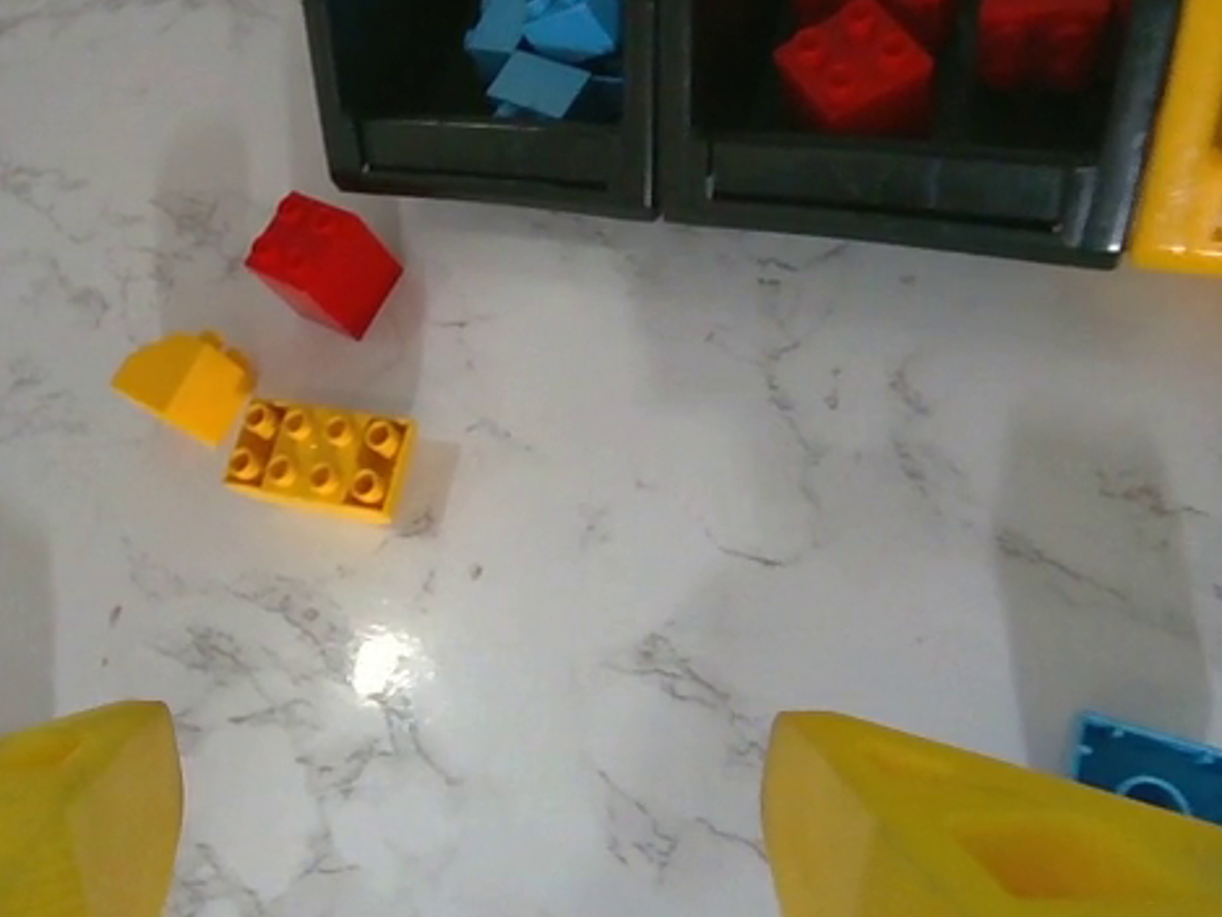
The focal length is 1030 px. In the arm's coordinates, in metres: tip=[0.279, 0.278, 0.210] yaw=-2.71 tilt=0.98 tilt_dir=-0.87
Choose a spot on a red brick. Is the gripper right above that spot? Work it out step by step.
Red brick: at (321, 261)
Going straight down, the gripper lands at: (770, 862)
Offset right in the picture: about -0.113 m
Offset up in the picture: about 0.178 m
Picture right, in the arm's axes = (cos(yaw), sin(yaw)) = (cos(-2.71), sin(-2.71)) = (-0.908, -0.418)
Picture up, in the arm's axes = (-sin(yaw), cos(yaw)) = (0.418, -0.908)
Move = offset right * picture right + offset up * picture up = -0.113 * (-0.908, -0.418) + 0.178 * (0.418, -0.908) = (0.177, -0.114) m
Goal = tip + move = (0.279, 0.278) + (0.177, -0.114) = (0.456, 0.164) m
Distance to move = sqrt(0.177^2 + (-0.114)^2) = 0.211 m
Lined up (within 0.02 m)? 0.211 >= 0.02, so no
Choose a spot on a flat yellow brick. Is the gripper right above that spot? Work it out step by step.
Flat yellow brick: at (321, 454)
Going straight down, the gripper lands at: (770, 862)
Offset right in the picture: about -0.121 m
Offset up in the picture: about 0.120 m
Picture right, in the arm's axes = (cos(yaw), sin(yaw)) = (cos(-2.71), sin(-2.71)) = (-0.908, -0.418)
Picture up, in the arm's axes = (-sin(yaw), cos(yaw)) = (0.418, -0.908)
Move = offset right * picture right + offset up * picture up = -0.121 * (-0.908, -0.418) + 0.120 * (0.418, -0.908) = (0.160, -0.058) m
Goal = tip + move = (0.279, 0.278) + (0.160, -0.058) = (0.439, 0.220) m
Distance to move = sqrt(0.160^2 + (-0.058)^2) = 0.170 m
Lined up (within 0.02 m)? 0.170 >= 0.02, so no
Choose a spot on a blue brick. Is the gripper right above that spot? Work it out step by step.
Blue brick: at (1163, 764)
Going straight down, the gripper lands at: (770, 862)
Offset right in the picture: about 0.085 m
Offset up in the picture: about 0.016 m
Picture right, in the arm's axes = (cos(yaw), sin(yaw)) = (cos(-2.71), sin(-2.71)) = (-0.908, -0.418)
Picture up, in the arm's axes = (-sin(yaw), cos(yaw)) = (0.418, -0.908)
Move = offset right * picture right + offset up * picture up = 0.085 * (-0.908, -0.418) + 0.016 * (0.418, -0.908) = (-0.070, -0.050) m
Goal = tip + move = (0.279, 0.278) + (-0.070, -0.050) = (0.209, 0.228) m
Distance to move = sqrt((-0.070)^2 + (-0.050)^2) = 0.086 m
Lined up (within 0.02 m)? 0.086 >= 0.02, so no
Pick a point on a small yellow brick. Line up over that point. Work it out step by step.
Small yellow brick: at (183, 379)
Going straight down, the gripper lands at: (770, 862)
Offset right in the picture: about -0.168 m
Offset up in the picture: about 0.149 m
Picture right, in the arm's axes = (cos(yaw), sin(yaw)) = (cos(-2.71), sin(-2.71)) = (-0.908, -0.418)
Picture up, in the arm's axes = (-sin(yaw), cos(yaw)) = (0.418, -0.908)
Move = offset right * picture right + offset up * picture up = -0.168 * (-0.908, -0.418) + 0.149 * (0.418, -0.908) = (0.215, -0.065) m
Goal = tip + move = (0.279, 0.278) + (0.215, -0.065) = (0.494, 0.213) m
Distance to move = sqrt(0.215^2 + (-0.065)^2) = 0.225 m
Lined up before the move (within 0.02 m)? 0.225 >= 0.02, so no
